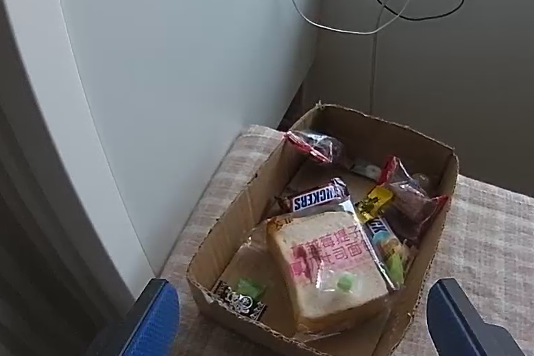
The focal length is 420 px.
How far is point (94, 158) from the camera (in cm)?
24.9
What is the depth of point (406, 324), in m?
0.297
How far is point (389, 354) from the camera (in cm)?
27.5
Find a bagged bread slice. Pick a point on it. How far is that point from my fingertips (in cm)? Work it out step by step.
Where the fingertips would meet: pixel (302, 283), depth ≈ 13.1 cm
Bagged bread slice: pixel (336, 282), depth ≈ 33.2 cm
Ahead = object depth - fingertip depth = 33.2 - 13.1 = 20.1 cm
Right of the fingertips ≈ 2.7 cm
Down from the fingertips ≈ 5.3 cm
Distance = √(ahead² + right² + down²) = √(20.1² + 2.7² + 5.3²) = 21.0 cm
